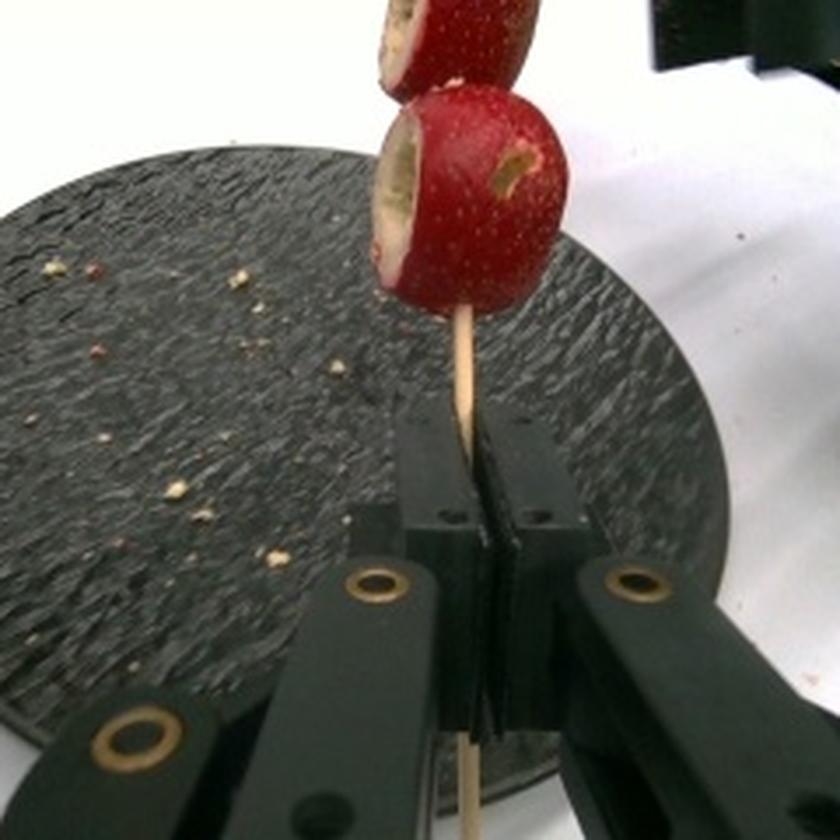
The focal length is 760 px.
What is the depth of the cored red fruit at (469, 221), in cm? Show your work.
Physical span ≈ 2.6 cm
Edges: (469, 89), (469, 302)
Span in pixels = 302 − 89 = 213 px
Distance from the camera = focal length × physical span / span in pixels = 760 × 2.6 / 213 = 9.3 cm
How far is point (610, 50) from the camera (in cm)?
40.9
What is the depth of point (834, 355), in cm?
27.1
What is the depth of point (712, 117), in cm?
37.8
